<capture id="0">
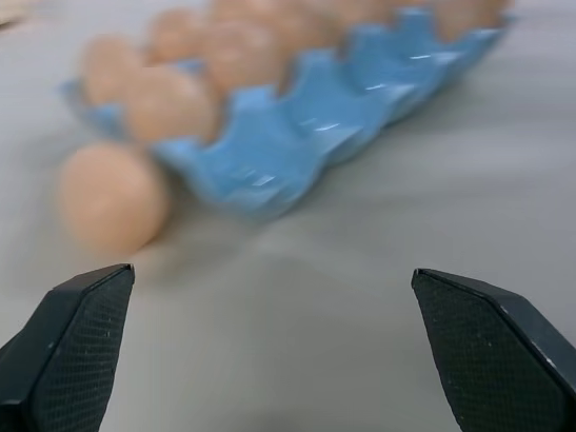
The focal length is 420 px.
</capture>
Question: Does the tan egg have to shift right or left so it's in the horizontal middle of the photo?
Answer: right

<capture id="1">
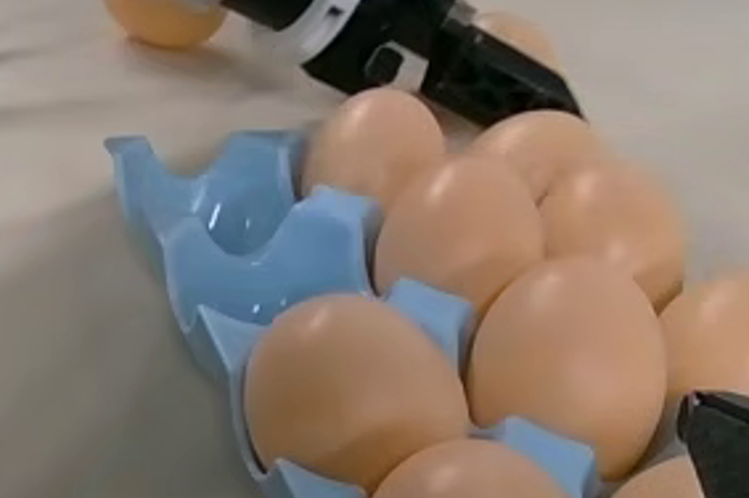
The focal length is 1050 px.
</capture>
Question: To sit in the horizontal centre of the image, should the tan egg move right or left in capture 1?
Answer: left

